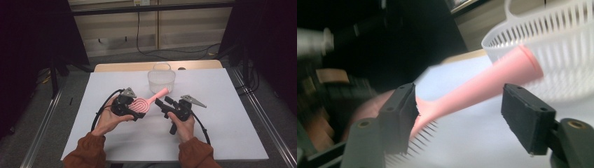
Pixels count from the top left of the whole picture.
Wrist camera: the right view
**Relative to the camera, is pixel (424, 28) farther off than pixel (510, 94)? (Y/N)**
Y.

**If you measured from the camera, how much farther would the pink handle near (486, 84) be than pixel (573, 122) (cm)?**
~5.8cm.

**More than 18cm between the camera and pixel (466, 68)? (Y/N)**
Y.

